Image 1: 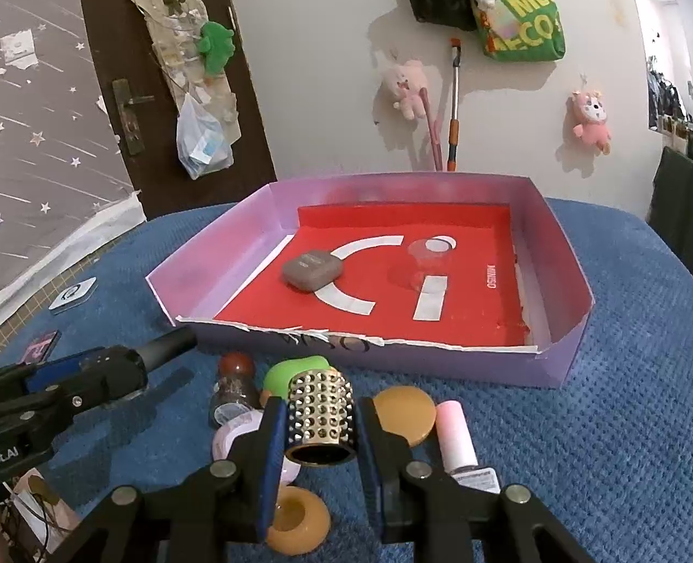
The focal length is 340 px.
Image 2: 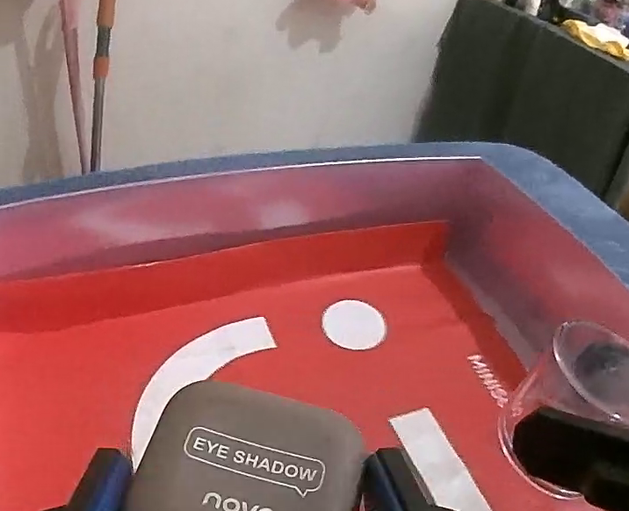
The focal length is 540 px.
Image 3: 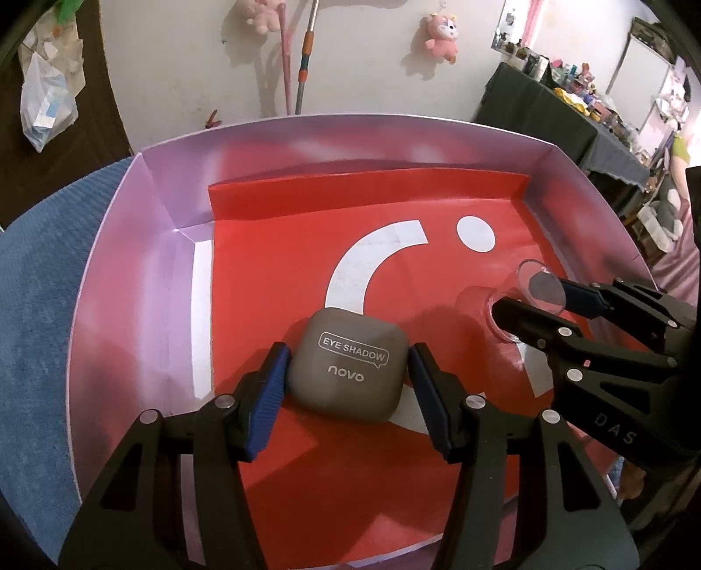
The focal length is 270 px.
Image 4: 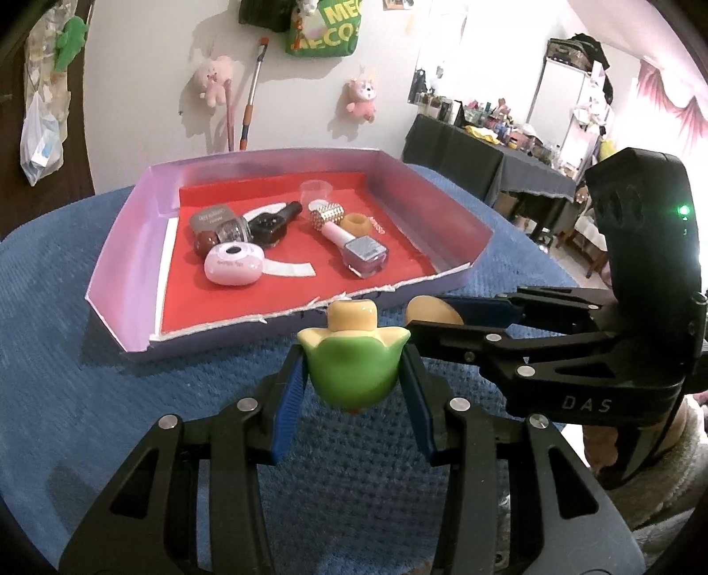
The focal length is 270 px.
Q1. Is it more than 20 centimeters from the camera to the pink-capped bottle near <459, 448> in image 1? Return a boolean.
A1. false

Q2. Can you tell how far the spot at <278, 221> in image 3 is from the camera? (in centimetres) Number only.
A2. 16.8

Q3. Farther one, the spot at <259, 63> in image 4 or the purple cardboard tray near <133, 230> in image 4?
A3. spot at <259, 63> in image 4

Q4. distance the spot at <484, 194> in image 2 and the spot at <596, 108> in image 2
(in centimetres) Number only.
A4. 103.2

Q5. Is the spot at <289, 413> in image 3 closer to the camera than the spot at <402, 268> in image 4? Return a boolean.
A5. true

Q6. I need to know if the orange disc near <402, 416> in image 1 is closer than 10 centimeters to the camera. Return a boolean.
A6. false

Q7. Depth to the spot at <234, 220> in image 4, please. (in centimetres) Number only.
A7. 24.1

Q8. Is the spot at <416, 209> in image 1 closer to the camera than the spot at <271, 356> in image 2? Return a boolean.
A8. false

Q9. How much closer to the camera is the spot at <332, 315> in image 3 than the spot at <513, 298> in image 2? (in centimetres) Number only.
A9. 17.7

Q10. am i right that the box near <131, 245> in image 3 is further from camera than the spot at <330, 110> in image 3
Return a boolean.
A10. false

